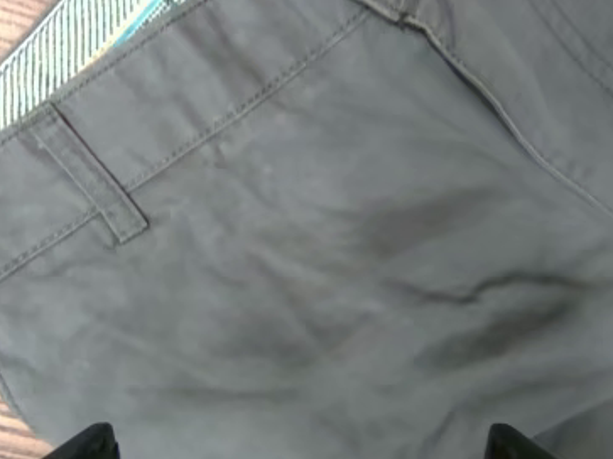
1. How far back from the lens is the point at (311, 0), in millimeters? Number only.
194
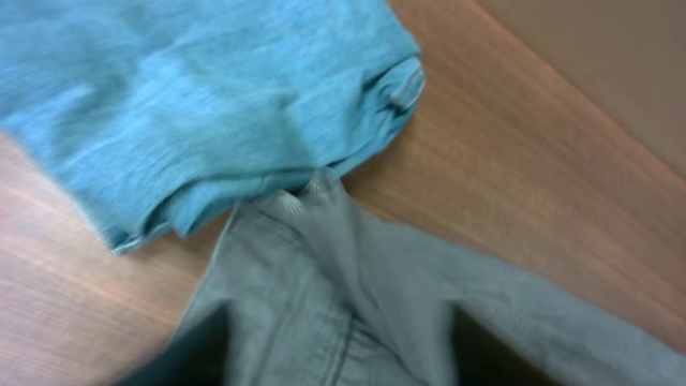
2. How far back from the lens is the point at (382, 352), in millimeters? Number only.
250
